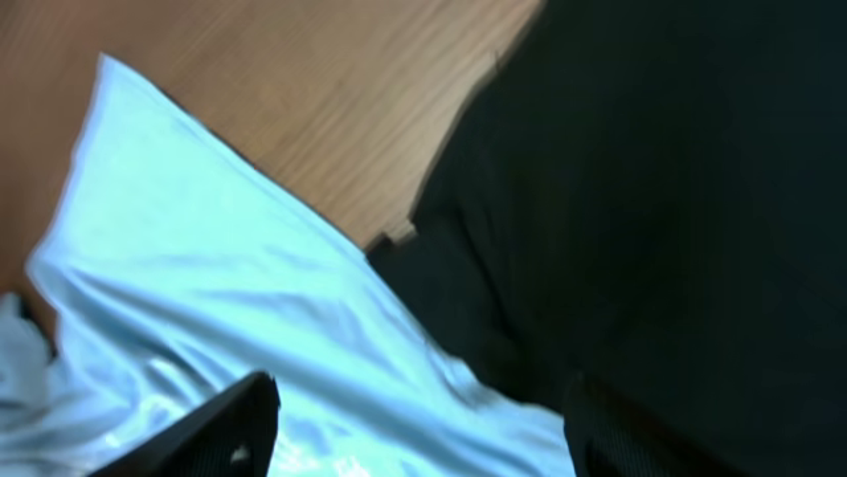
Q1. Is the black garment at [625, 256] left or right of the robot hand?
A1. right

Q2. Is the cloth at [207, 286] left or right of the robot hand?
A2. left

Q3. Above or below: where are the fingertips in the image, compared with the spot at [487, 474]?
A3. above

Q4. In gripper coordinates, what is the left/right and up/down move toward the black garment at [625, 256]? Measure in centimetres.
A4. right: 12.8cm; down: 5.1cm

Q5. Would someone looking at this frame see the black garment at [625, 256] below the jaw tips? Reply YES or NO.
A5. NO

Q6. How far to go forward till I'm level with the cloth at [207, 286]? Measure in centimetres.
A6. 23.6cm

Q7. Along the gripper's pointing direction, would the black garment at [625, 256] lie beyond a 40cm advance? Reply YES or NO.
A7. NO

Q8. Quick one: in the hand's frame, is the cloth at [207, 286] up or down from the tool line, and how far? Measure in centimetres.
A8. down: 11.6cm

